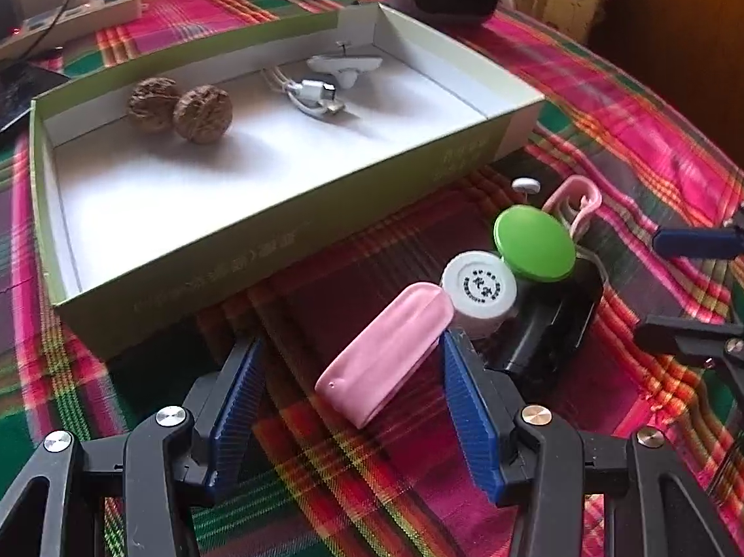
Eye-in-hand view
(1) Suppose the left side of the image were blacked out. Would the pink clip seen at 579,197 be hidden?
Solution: No.
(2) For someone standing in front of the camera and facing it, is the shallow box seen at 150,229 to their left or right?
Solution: Right.
